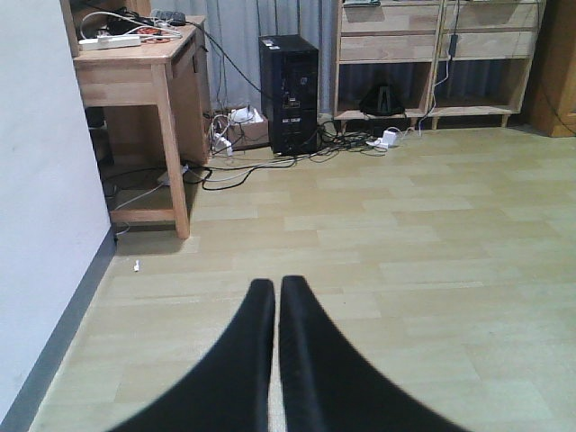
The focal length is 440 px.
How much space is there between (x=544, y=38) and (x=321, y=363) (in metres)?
3.23

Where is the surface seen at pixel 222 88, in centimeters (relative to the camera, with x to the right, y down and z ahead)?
(-37.7, -73.4, 304.0)

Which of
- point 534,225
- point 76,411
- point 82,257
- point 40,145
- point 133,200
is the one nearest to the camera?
point 76,411

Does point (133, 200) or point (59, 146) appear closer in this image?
point (59, 146)

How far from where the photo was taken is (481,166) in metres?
2.38

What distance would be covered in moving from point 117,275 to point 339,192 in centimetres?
107.5

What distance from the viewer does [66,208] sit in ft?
4.38

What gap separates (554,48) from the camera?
8.651ft

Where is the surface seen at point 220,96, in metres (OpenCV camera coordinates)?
(-0.392, -0.684, 3.064)

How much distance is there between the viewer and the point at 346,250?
171.6 centimetres

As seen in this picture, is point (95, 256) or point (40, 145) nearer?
point (40, 145)

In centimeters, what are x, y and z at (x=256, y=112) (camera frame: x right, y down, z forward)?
(-13.4, -51.3, 271.1)

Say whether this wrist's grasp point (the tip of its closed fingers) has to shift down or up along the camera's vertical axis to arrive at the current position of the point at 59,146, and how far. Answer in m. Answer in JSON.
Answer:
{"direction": "up", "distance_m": 0.176}

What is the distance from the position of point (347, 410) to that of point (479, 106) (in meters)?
3.21

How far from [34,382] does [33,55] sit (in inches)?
32.95

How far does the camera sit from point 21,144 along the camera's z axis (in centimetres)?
110.1

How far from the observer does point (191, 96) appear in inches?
90.45

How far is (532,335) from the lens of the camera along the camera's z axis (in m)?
1.32

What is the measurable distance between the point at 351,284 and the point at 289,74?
1.25m

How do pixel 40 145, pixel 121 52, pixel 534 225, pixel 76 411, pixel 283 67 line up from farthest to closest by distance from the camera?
pixel 283 67 > pixel 534 225 > pixel 121 52 > pixel 40 145 > pixel 76 411

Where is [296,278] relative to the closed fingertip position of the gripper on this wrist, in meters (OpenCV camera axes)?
(0.004, -0.009, -0.009)

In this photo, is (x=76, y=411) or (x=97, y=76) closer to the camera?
(x=76, y=411)

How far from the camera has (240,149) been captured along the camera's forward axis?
104.27 inches

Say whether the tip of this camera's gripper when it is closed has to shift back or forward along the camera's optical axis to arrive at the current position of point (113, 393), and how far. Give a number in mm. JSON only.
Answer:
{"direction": "forward", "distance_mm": 1044}

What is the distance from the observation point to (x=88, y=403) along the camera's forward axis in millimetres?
1140

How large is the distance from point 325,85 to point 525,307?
2.08m

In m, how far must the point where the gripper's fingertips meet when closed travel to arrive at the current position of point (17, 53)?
1.22
